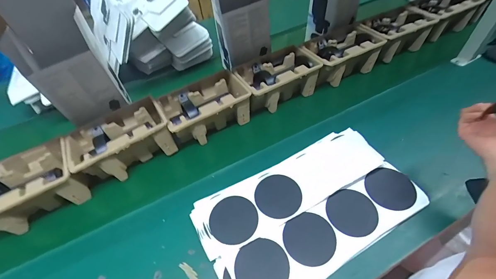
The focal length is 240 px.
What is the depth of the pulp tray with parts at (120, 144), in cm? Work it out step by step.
Opposite edges: (68, 168), (167, 121)
Real span ~ 28.1 cm
Span in pixels = sqrt((167 - 68)**2 + (168 - 121)**2) = 110 px
Distance = focal length * real span / span in pixels = 240 * 28.1 / 110 = 61.3 cm
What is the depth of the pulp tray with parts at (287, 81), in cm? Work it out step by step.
Opposite edges: (250, 98), (323, 63)
Real span ~ 24.3 cm
Span in pixels = sqrt((323 - 250)**2 + (98 - 63)**2) = 81 px
Distance = focal length * real span / span in pixels = 240 * 24.3 / 81 = 72.0 cm
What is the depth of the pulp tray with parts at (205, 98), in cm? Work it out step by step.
Opposite edges: (167, 127), (251, 91)
Real span ~ 25.3 cm
Span in pixels = sqrt((251 - 167)**2 + (127 - 91)**2) = 91 px
Distance = focal length * real span / span in pixels = 240 * 25.3 / 91 = 66.7 cm
